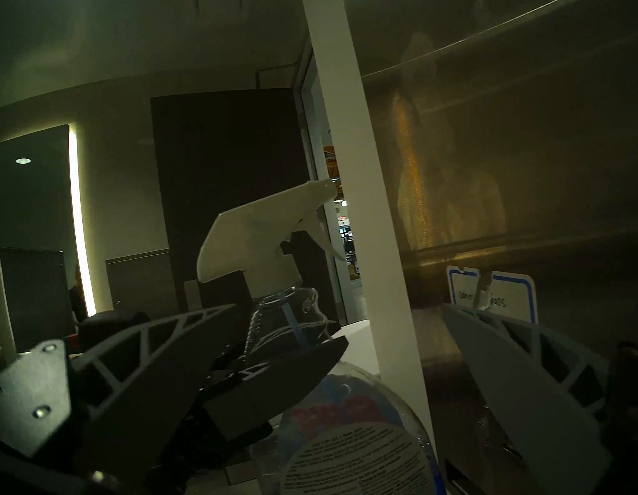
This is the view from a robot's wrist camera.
Along the viewing direction, how far away is the spot at pixel (528, 90)? Round it. 14 cm
Which is closer: the spot at pixel (359, 29), the spot at pixel (359, 472)? the spot at pixel (359, 472)
How far from the camera would you say the spot at pixel (587, 126) is? Round it. 11 cm
Which is the more distant of the spot at pixel (367, 351) and the spot at pixel (541, 391)? the spot at pixel (367, 351)
